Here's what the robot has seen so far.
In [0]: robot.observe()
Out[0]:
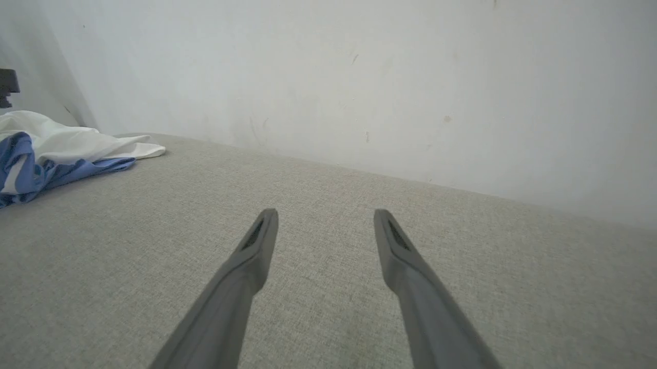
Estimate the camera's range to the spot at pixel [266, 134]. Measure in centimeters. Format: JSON {"result_cm": 56.3}
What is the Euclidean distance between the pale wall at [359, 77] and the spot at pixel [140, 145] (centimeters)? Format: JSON {"result_cm": 35.3}
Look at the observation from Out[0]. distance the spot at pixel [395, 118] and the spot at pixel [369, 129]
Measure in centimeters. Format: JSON {"result_cm": 5.0}
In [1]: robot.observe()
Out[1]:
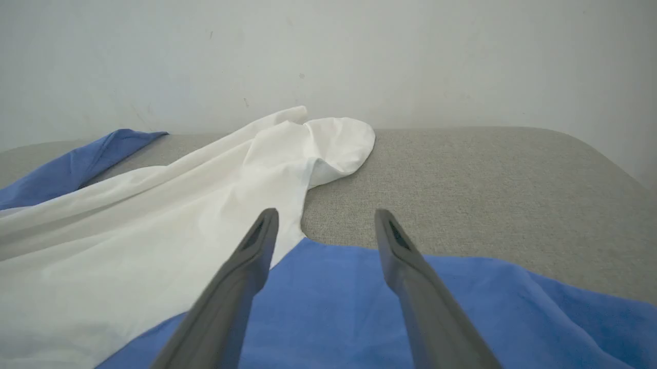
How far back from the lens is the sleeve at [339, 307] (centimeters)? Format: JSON {"result_cm": 16.4}
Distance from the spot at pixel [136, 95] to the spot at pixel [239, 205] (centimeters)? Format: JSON {"result_cm": 49.5}
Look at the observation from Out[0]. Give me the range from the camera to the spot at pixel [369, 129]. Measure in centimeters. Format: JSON {"result_cm": 45.0}
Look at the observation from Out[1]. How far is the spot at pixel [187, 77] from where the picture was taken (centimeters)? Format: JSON {"result_cm": 50.1}
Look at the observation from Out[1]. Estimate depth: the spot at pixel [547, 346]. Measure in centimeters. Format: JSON {"result_cm": 13.4}
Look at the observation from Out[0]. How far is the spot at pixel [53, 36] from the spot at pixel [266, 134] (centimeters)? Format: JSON {"result_cm": 81.1}
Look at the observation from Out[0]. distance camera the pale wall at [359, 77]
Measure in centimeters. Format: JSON {"result_cm": 41.2}
